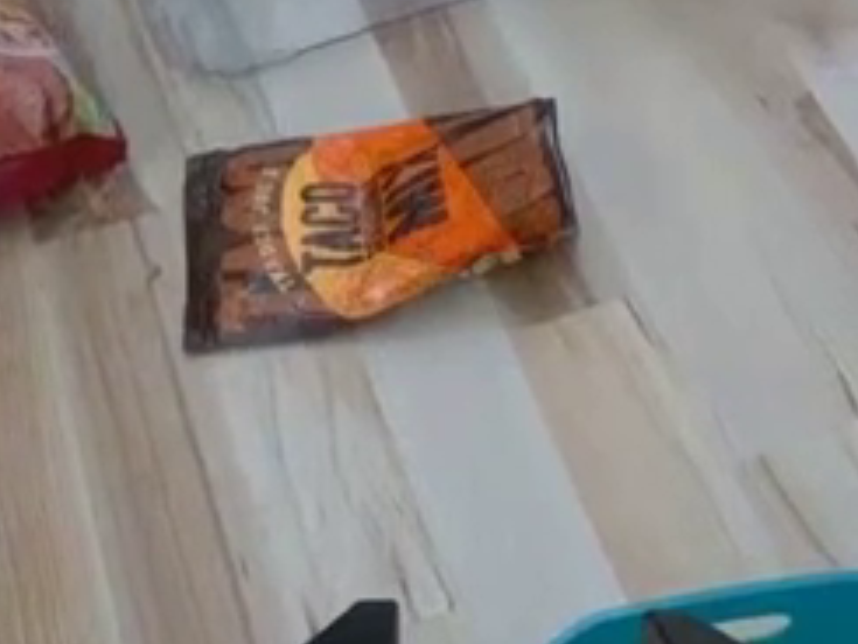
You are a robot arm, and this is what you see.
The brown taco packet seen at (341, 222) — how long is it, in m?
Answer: 0.121 m
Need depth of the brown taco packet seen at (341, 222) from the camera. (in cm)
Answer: 36.1 cm
